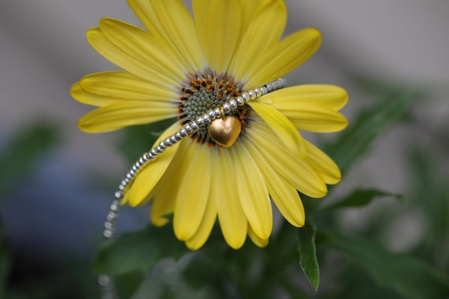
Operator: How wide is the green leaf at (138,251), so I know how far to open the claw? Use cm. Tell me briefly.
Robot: My estimate is 1.0 centimeters.
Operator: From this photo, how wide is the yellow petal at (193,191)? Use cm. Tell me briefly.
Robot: I'd say 0.7 centimeters.
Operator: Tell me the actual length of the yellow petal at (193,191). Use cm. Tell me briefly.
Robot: Roughly 2.1 centimeters at its longest.
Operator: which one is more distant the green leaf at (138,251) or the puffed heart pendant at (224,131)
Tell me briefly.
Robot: It's the green leaf.
